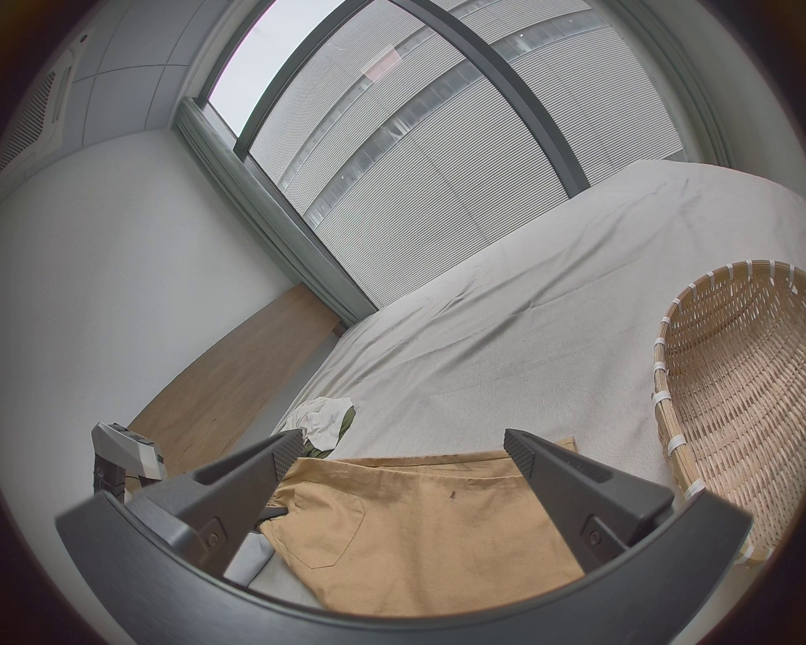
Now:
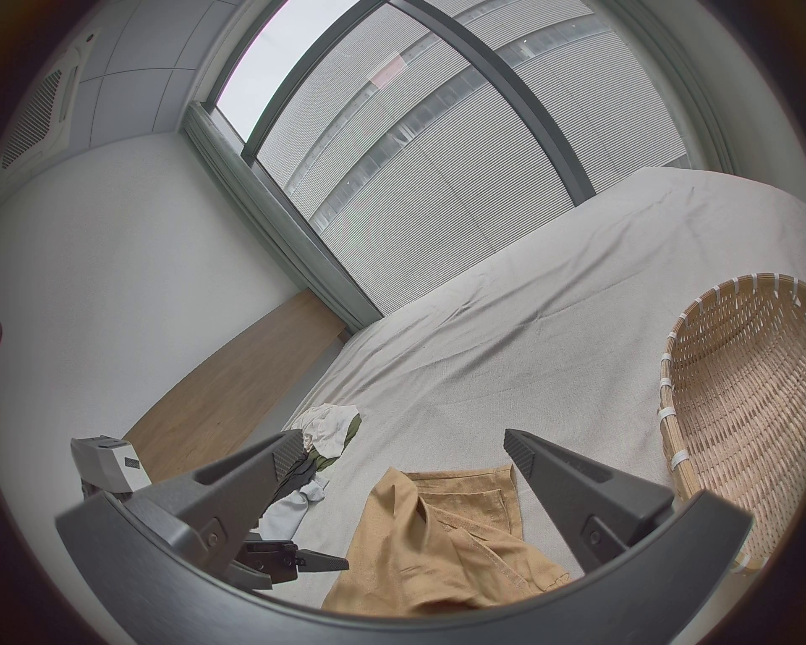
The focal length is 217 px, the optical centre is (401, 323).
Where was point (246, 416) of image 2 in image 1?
[241, 412]
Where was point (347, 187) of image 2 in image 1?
[341, 181]
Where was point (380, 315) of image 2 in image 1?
[375, 308]
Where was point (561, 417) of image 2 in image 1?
[553, 404]
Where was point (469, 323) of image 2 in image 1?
[462, 314]
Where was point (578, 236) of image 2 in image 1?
[572, 227]
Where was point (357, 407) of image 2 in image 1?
[351, 399]
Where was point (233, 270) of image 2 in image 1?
[226, 266]
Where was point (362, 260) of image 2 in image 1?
[355, 254]
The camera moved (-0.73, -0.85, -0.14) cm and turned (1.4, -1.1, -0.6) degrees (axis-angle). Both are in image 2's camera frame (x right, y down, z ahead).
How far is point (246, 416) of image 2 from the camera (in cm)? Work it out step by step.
In image 1: (241, 412)
Lens distortion: too large to triangulate
Estimated depth ~ 82.0 cm
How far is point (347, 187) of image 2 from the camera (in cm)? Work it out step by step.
In image 1: (341, 181)
Lens distortion: too large to triangulate
Estimated depth ~ 115.8 cm
